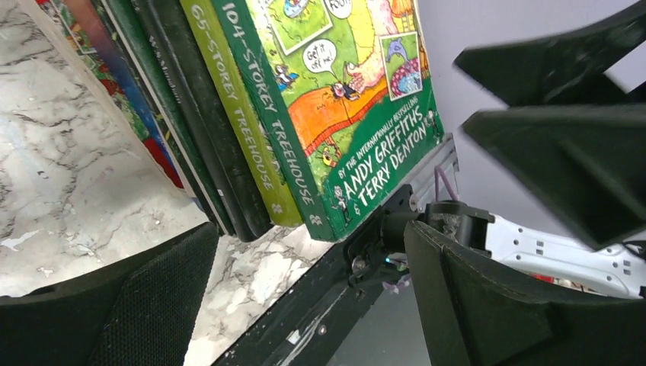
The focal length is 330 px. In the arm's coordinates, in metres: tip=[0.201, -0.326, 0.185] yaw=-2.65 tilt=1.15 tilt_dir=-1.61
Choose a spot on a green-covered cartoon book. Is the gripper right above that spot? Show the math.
Green-covered cartoon book: pixel (330, 53)
Going straight down, the gripper lands at: (239, 222)
Offset right in the picture ≈ 0.016 m
Offset up in the picture ≈ 0.085 m
Picture right, in the arm's axes = (cos(yaw), sin(yaw)) = (cos(-2.65), sin(-2.65)) = (-0.882, -0.472)
Picture up, in the arm's axes = (-sin(yaw), cos(yaw)) = (0.472, -0.882)
Move = offset right · picture right + offset up · picture up = 0.016 · (-0.882, -0.472) + 0.085 · (0.472, -0.882) = (0.026, -0.083) m
Goal = tip + move = (0.201, -0.326) + (0.026, -0.083) = (0.227, -0.409) m
Distance to move = √(0.026² + (-0.083)²) = 0.087 m
Lined up (within 0.02 m)? 0.087 ≥ 0.02, so no
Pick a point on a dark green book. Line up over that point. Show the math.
Dark green book: pixel (171, 46)
Going straight down, the gripper lands at: (239, 222)
Offset right in the picture ≈ -0.041 m
Offset up in the picture ≈ 0.084 m
Picture right, in the arm's axes = (cos(yaw), sin(yaw)) = (cos(-2.65), sin(-2.65)) = (-0.882, -0.472)
Picture up, in the arm's axes = (-sin(yaw), cos(yaw)) = (0.472, -0.882)
Move = offset right · picture right + offset up · picture up = -0.041 · (-0.882, -0.472) + 0.084 · (0.472, -0.882) = (0.076, -0.055) m
Goal = tip + move = (0.201, -0.326) + (0.076, -0.055) = (0.277, -0.381) m
Distance to move = √(0.076² + (-0.055)²) = 0.094 m
Lined up before moving (within 0.02 m)? 0.094 ≥ 0.02, so no
